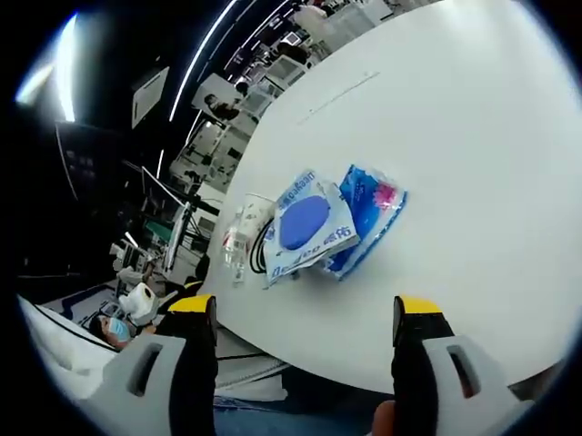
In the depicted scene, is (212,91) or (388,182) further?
(212,91)

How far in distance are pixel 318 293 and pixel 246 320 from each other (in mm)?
182

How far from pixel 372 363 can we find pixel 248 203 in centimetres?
33.5

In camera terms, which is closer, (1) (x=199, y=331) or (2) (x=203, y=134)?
(1) (x=199, y=331)

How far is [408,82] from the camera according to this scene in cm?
25.7

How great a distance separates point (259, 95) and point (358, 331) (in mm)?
3179

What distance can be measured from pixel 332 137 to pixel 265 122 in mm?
693

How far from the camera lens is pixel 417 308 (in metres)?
0.08

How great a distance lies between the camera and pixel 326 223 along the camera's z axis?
206 mm

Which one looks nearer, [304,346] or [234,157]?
[304,346]

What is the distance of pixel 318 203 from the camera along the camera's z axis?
246 mm

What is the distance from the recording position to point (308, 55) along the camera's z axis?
215.9 cm

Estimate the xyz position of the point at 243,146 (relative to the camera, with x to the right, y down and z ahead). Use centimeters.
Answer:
(-140.6, -160.3, 432.6)

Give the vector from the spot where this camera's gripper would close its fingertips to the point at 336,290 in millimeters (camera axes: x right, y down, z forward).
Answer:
(30, 37, 84)

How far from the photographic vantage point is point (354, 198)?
0.22 metres

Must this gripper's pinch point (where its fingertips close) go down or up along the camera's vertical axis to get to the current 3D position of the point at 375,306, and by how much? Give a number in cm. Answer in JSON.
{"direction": "down", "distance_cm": 4.0}

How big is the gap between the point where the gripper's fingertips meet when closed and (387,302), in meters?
0.09

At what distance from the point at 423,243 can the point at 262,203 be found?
0.29 meters

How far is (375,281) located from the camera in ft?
0.59

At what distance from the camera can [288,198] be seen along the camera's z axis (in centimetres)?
34.2

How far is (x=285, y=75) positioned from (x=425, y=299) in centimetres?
300.8

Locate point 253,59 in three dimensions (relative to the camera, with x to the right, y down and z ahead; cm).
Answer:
(-89.0, -285.0, 264.3)

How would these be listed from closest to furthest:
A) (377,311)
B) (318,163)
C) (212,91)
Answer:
(377,311), (318,163), (212,91)

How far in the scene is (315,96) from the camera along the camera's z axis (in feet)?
1.84

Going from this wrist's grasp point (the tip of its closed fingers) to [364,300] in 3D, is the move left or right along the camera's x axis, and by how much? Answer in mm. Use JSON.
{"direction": "right", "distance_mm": 55}

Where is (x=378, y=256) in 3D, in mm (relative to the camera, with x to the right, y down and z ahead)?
(83, 47, 191)

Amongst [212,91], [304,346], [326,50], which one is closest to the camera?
[304,346]
